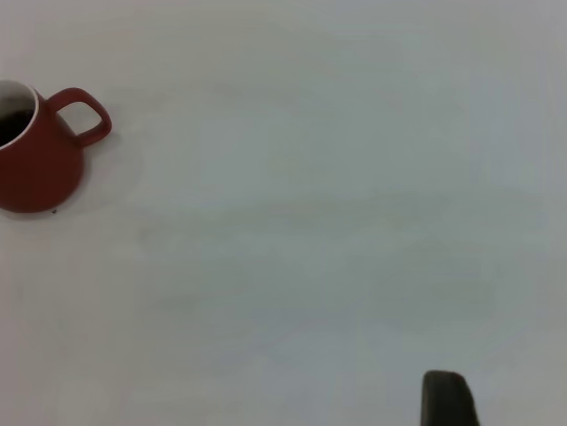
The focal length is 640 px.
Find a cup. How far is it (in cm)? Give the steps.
Pixel: (40, 152)
Endpoints: (56, 93), (56, 206)
Apparent span = 206 − 93 = 113 px
Actual span ≈ 9.8 cm
Distance = focal length × actual span ÷ apparent span = 640 × 9.8 ÷ 113 = 55.5 cm
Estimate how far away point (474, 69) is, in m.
0.639
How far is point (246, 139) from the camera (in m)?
0.606
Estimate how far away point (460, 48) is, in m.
0.654
